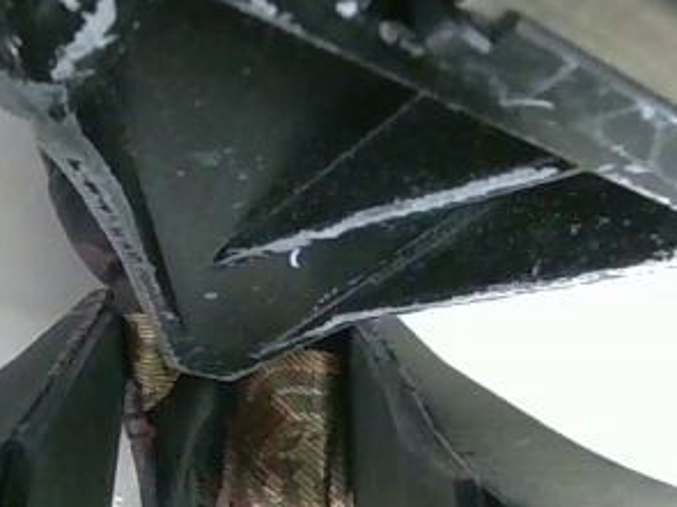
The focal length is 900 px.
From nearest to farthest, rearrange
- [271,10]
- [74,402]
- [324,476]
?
[271,10] → [74,402] → [324,476]

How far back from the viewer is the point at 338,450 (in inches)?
5.30

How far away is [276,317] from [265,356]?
1.2 centimetres

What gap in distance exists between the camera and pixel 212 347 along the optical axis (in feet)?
0.394

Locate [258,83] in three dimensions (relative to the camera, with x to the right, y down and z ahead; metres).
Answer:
(-0.007, -0.014, 0.074)

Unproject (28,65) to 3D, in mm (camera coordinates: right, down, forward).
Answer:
(-20, -12, 56)

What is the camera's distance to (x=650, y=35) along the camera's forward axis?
0.053 m

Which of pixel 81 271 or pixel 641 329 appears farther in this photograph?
pixel 641 329

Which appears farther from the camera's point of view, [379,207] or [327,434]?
[327,434]

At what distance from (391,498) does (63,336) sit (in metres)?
0.048

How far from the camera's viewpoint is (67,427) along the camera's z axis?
97 millimetres

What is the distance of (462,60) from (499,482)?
0.039m

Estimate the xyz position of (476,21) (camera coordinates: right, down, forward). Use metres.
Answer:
(0.008, -0.013, 0.050)

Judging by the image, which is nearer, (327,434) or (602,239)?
(602,239)

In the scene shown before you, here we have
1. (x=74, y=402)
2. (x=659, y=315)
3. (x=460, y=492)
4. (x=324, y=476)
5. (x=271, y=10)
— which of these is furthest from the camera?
(x=659, y=315)

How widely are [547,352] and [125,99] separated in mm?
110

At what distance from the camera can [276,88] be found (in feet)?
0.245

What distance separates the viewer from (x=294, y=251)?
3.95 inches

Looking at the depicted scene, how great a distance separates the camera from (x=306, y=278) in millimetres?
106

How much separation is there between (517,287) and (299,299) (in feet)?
0.093

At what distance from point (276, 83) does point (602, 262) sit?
3.6cm

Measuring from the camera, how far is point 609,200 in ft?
0.281

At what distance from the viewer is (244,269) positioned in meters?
0.103
